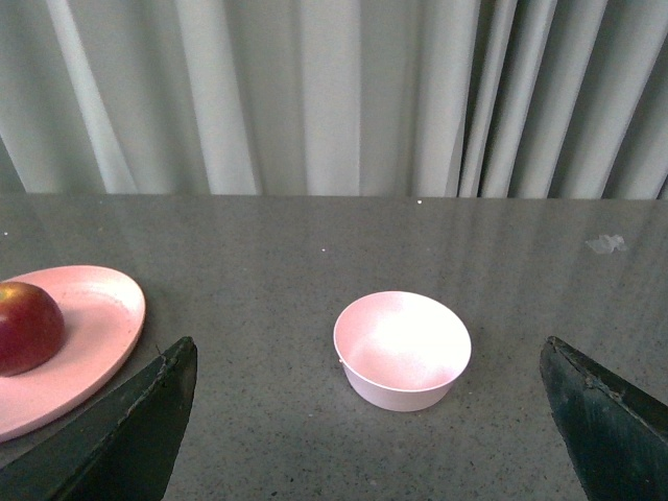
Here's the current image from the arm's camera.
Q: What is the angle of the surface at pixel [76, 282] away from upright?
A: 48°
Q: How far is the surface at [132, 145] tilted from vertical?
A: 4°
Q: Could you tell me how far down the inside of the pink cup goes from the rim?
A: 4 cm
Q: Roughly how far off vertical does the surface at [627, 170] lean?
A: 5°
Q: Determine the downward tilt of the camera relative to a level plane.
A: 32°
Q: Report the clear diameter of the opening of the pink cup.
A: 12 cm
